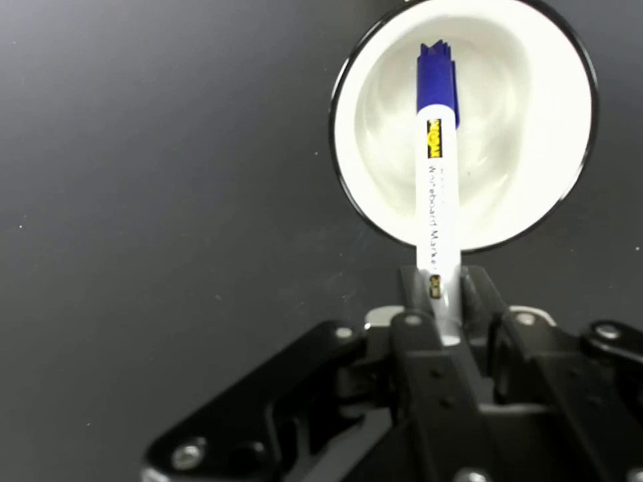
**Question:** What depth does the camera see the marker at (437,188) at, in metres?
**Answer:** It's 0.175 m away.

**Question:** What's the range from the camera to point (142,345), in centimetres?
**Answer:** It's about 32.6 cm away.

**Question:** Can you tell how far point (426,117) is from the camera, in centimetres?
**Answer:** Around 18.3 cm.

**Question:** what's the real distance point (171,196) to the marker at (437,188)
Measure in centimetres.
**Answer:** The distance is about 17.0 cm.

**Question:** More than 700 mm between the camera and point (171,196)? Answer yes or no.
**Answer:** no

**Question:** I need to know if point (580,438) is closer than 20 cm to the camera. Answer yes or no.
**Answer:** yes

